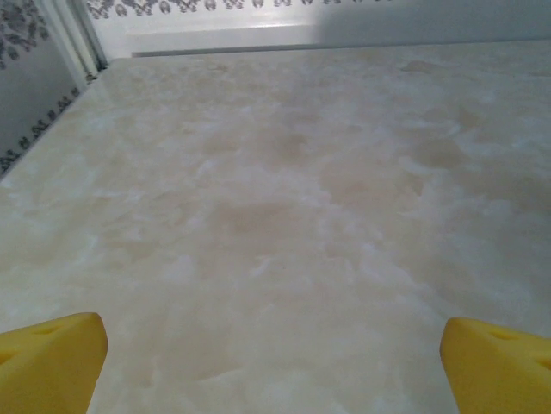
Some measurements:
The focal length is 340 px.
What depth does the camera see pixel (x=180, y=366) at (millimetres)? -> 164
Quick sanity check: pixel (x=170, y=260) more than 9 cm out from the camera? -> yep
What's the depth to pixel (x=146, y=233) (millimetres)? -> 225
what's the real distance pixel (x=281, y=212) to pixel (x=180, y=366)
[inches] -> 4.3
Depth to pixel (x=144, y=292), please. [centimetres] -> 19.4
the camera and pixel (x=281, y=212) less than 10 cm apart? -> nope
